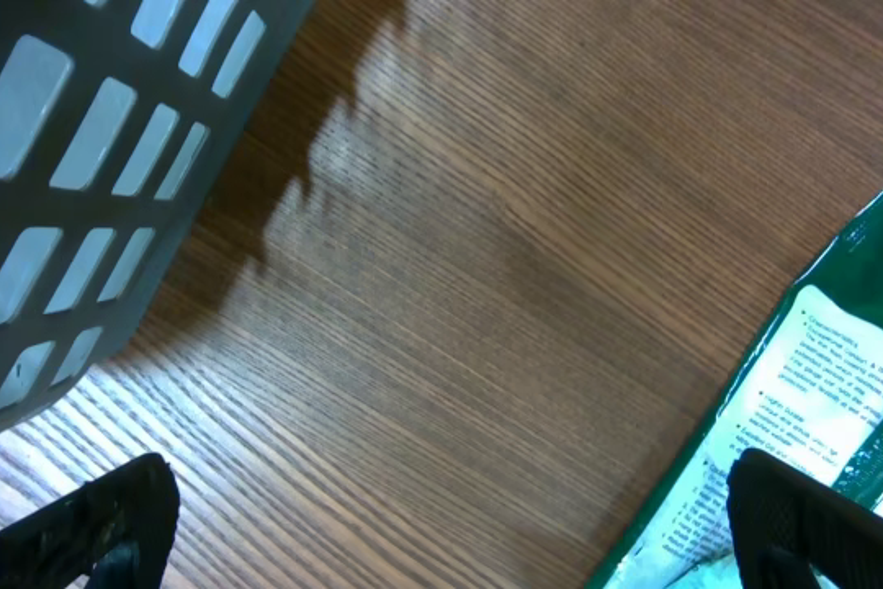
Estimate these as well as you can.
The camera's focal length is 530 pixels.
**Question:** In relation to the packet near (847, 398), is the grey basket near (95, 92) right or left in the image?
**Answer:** Left.

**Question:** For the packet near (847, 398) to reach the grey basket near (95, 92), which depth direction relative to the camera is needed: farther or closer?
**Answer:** Closer.

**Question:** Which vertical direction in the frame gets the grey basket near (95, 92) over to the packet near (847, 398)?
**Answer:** Down.

